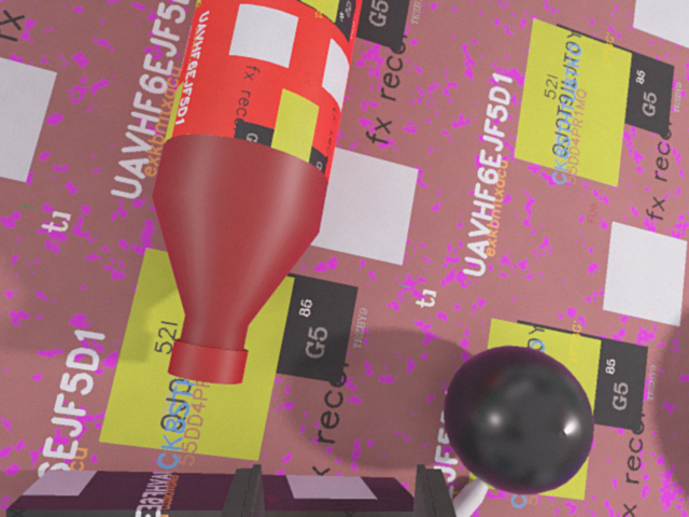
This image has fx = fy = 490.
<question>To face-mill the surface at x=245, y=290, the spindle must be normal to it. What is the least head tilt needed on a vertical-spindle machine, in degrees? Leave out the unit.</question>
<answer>37</answer>
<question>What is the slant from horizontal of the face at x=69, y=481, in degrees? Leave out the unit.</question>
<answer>90</answer>
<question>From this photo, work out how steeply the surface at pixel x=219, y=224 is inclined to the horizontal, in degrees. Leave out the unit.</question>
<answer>29</answer>
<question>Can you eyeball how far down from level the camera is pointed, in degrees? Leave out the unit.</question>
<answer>75</answer>
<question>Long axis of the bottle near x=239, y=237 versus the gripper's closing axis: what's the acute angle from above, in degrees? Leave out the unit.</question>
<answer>80</answer>
